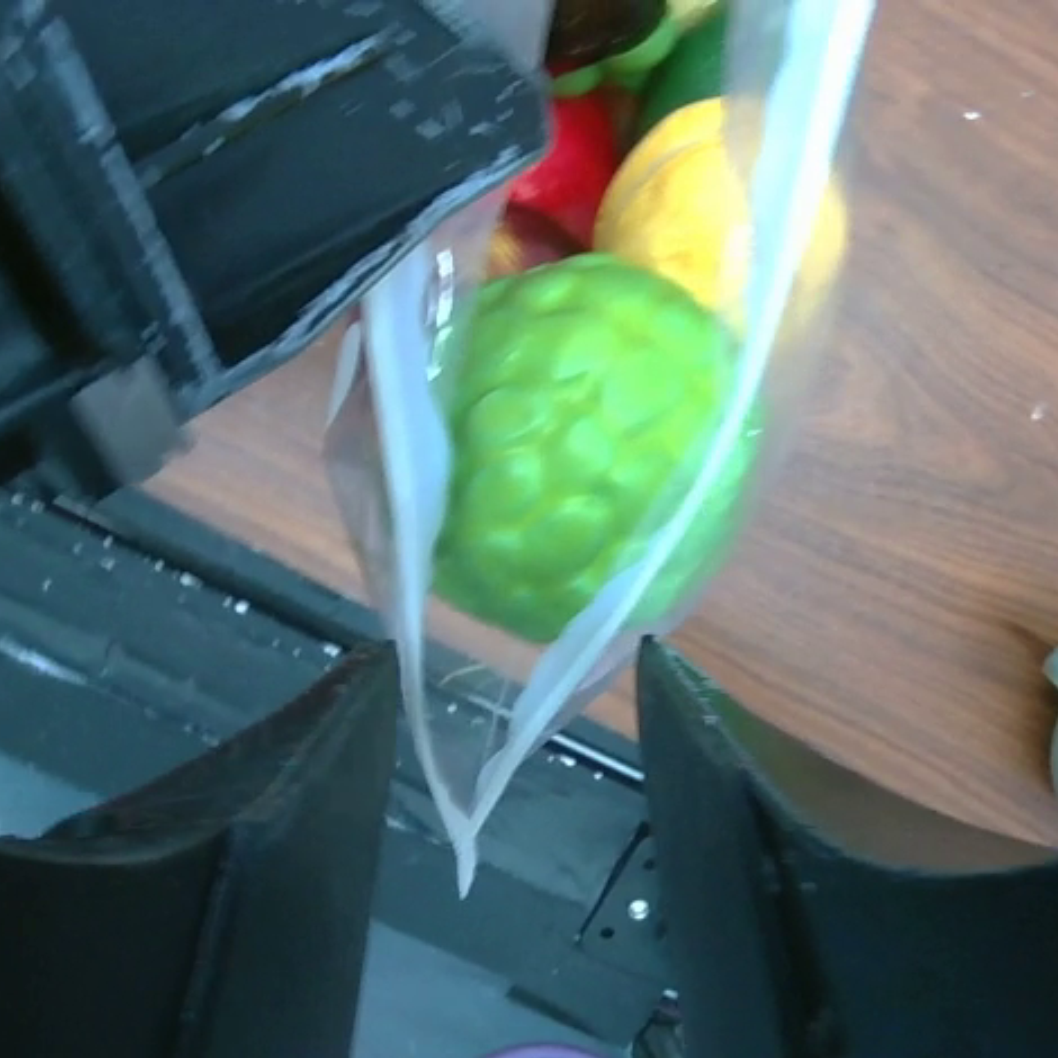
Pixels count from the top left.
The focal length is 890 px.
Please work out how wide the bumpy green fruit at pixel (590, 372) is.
4.5cm
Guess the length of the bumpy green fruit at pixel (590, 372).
6.9cm
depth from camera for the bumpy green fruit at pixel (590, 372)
14.9cm
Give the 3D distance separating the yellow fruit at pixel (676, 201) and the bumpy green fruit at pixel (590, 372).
6.9cm
